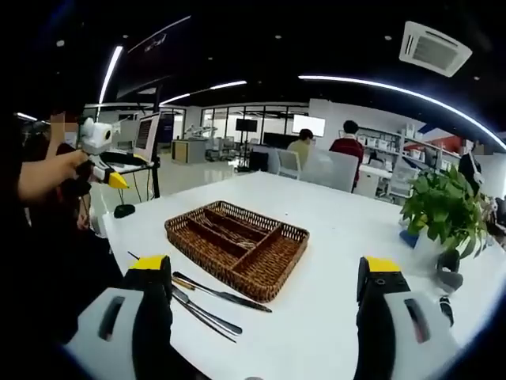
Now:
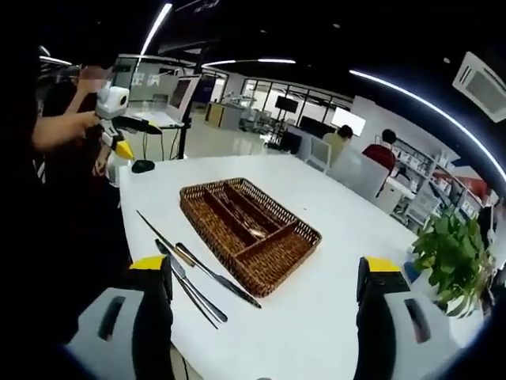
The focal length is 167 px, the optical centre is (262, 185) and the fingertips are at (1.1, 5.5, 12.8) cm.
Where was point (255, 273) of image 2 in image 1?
[255, 281]
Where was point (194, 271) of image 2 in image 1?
[195, 293]
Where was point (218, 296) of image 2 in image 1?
[227, 311]
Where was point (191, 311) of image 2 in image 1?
[204, 331]
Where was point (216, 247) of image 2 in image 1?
[211, 267]
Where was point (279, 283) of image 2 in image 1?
[281, 285]
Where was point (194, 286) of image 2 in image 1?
[200, 307]
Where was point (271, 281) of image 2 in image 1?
[272, 283]
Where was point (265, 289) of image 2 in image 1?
[268, 291]
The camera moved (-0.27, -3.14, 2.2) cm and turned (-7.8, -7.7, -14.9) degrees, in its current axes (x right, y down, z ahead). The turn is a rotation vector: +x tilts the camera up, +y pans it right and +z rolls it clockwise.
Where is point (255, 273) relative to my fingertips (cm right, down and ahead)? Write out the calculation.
Match in image 1: (255, 281)
Lens distortion: too large to triangulate
Depth ≈ 33.1 cm
Right of the camera ≈ -1.4 cm
Down from the camera ≈ 19.3 cm
From the fingertips = (right, down, depth) − fingertips = (-1.4, 19.3, 33.1) − (1.1, 5.5, 12.8) = (-2.5, 13.8, 20.3) cm
If I closed now, would that point be between the fingertips? no
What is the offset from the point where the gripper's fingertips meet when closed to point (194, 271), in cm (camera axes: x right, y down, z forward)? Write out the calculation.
Match in image 1: (195, 293)
Lens distortion: too large to triangulate
Depth ≈ 29.2 cm
Right of the camera ≈ -14.1 cm
Down from the camera ≈ 17.7 cm
From the fingertips = (right, down, depth) − fingertips = (-14.1, 17.7, 29.2) − (1.1, 5.5, 12.8) = (-15.2, 12.2, 16.4) cm
If I closed now, would that point be between the fingertips? no
